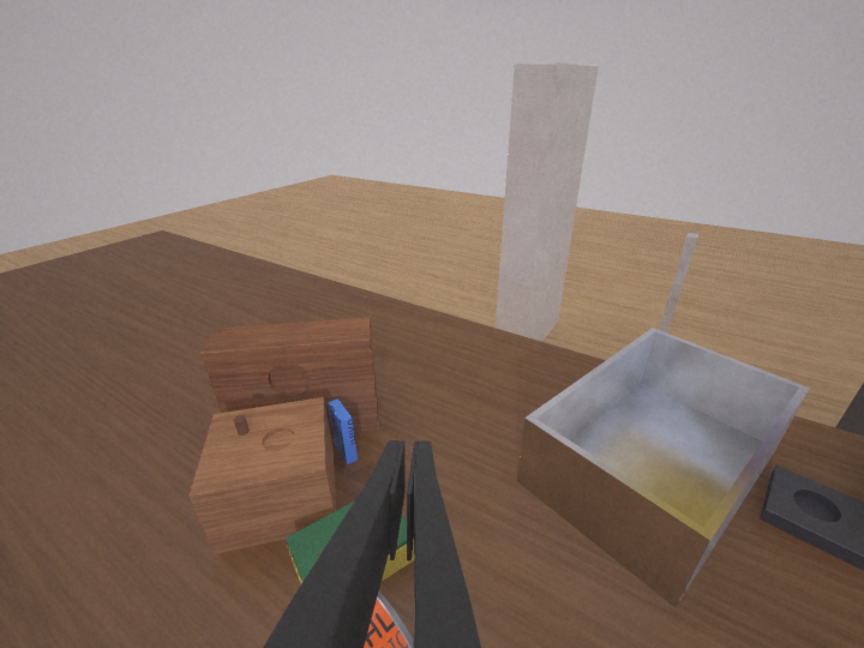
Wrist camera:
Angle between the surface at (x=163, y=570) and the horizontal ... 0°
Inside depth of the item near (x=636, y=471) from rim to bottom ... 7.7 centimetres
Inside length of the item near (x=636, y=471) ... 22.9 centimetres
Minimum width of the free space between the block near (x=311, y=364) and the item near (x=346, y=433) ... 1.1 centimetres
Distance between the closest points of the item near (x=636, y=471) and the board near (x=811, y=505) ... 0.7 centimetres
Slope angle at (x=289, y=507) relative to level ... 90°
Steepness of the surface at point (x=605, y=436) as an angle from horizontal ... 0°
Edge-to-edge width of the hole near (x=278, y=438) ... 2.8 centimetres
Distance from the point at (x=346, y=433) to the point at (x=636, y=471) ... 29.3 centimetres
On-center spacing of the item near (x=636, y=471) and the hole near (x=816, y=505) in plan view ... 13.2 centimetres
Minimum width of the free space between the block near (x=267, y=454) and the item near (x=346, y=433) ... 0.5 centimetres
